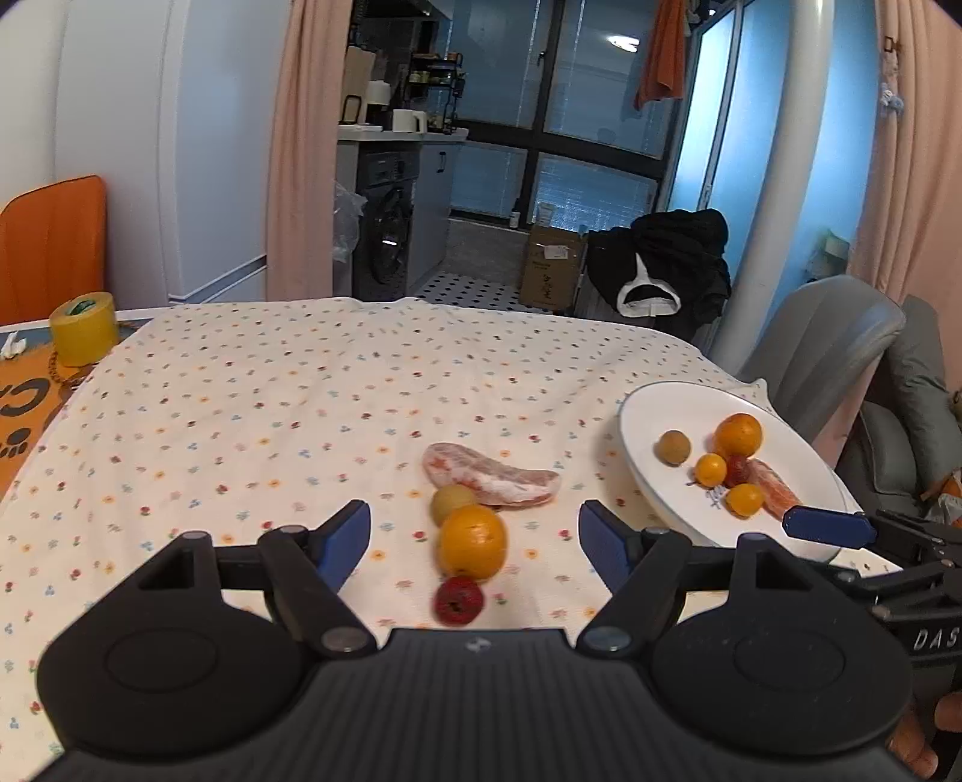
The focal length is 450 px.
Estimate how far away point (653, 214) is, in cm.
116.3
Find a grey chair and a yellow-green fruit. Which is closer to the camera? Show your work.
Grey chair: pixel (823, 343), depth ≈ 88.6 cm
Yellow-green fruit: pixel (452, 500), depth ≈ 24.5 cm
Comparison: 24.5 < 88.6
Answer: yellow-green fruit
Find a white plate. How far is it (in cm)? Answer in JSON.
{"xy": [649, 415], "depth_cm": 33.8}
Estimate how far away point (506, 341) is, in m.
0.468
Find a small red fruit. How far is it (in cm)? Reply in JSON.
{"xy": [459, 600], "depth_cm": 19.6}
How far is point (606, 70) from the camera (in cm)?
202.8
